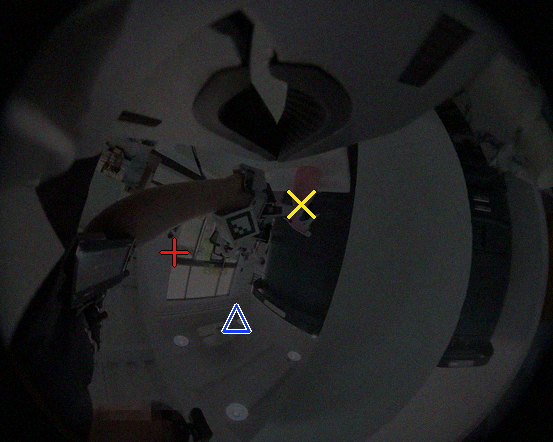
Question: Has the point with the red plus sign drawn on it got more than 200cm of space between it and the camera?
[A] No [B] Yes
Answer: [B]

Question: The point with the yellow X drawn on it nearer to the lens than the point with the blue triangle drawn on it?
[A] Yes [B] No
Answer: [A]

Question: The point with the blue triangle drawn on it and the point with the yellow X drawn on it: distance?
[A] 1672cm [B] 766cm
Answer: [B]

